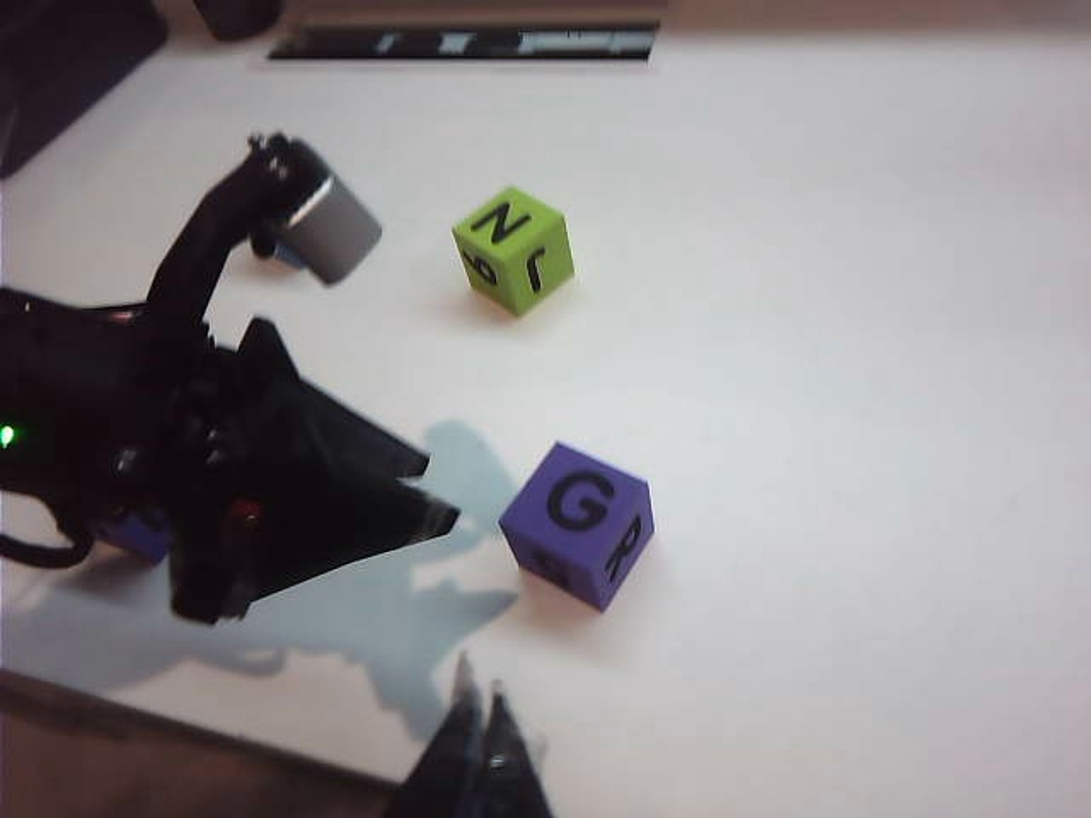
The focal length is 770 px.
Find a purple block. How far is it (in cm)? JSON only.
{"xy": [577, 527], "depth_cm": 34.4}
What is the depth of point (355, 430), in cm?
30.0
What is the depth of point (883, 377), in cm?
42.5
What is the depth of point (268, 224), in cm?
21.3
